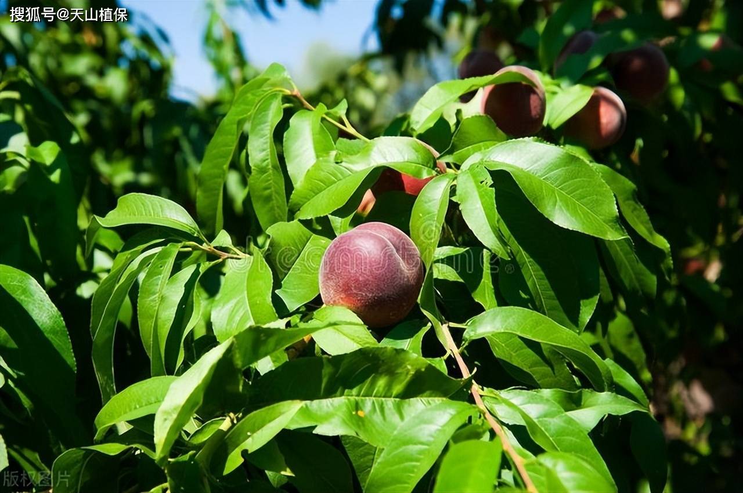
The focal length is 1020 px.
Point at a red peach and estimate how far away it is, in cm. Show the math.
Pixel: (372, 273)
Edge pixels: (325, 252), (418, 293)
Size in the image = √((418 − 325)² + (293 − 252)²) = 102 px
True size ≈ 6.1 cm
Depth = focal length × true size ÷ size in the image = 1020 × 6.1 ÷ 102 = 61.0 cm
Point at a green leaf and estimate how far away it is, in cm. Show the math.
Pixel: (228, 145)
Edge pixels: (199, 219), (270, 65)
Size in the image = √((270 − 199)² + (219 − 65)²) = 170 px
True size ≈ 12.3 cm
Depth = focal length × true size ÷ size in the image = 1020 × 12.3 ÷ 170 = 73.8 cm
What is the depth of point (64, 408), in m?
0.662
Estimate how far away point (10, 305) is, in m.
0.654
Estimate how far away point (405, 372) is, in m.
0.551
